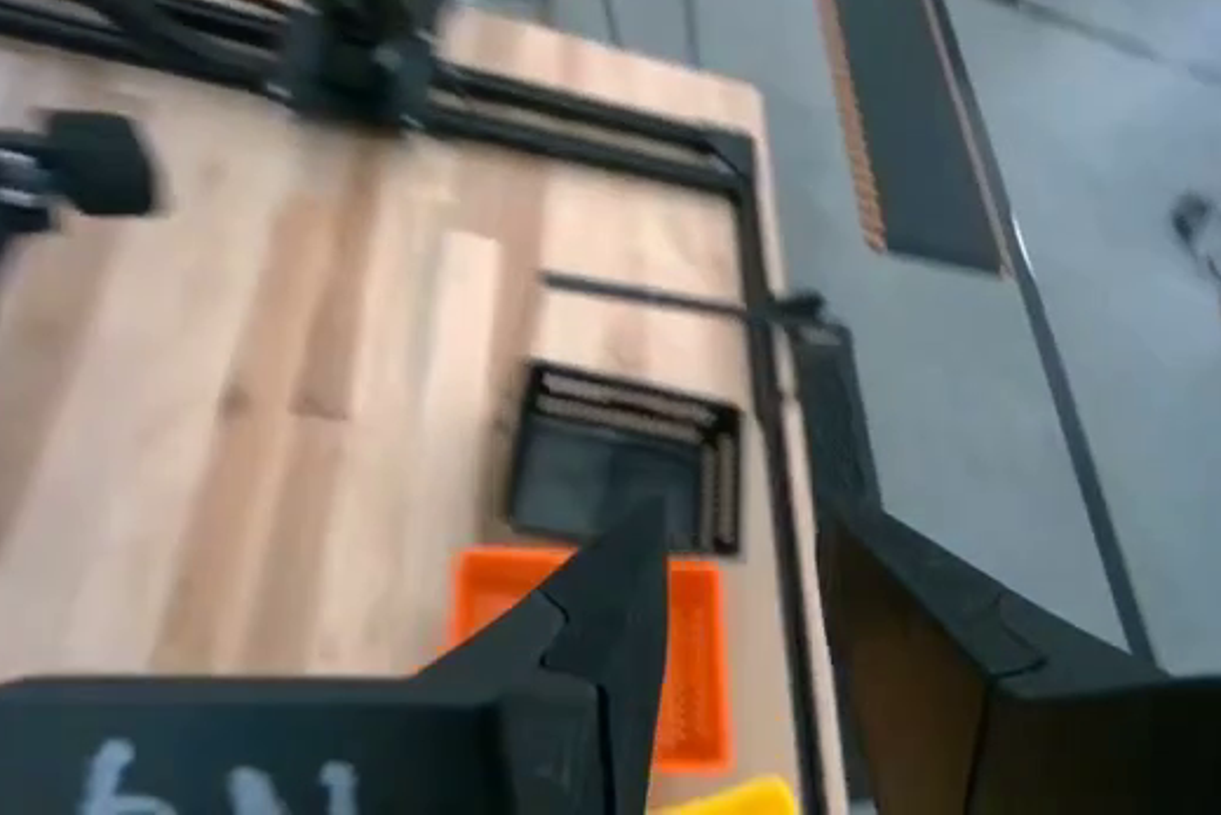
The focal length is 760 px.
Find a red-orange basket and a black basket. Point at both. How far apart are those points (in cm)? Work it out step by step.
Red-orange basket: at (503, 571), depth ≈ 42.9 cm
Black basket: at (628, 442), depth ≈ 55.6 cm
Offset across the image ≈ 9.1 cm
Depth offset = 55.6 - 42.9 = 12.7 cm
Distance = √(offset across the image² + depth offset²) = √(9.1² + 12.7²) = 15.6 cm
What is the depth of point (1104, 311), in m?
2.368
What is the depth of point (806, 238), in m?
2.048
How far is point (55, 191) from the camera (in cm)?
34.0
